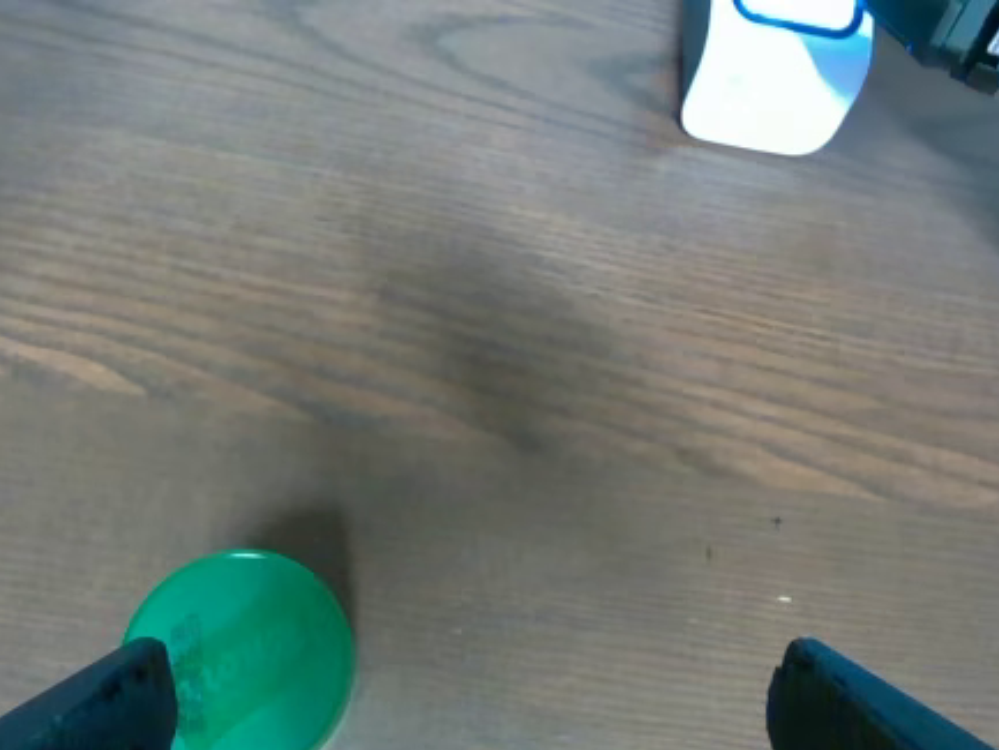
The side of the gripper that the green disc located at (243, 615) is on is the left.
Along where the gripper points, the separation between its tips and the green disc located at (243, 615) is 95 mm.
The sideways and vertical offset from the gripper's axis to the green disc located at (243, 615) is 63 mm to the left and 72 mm down.
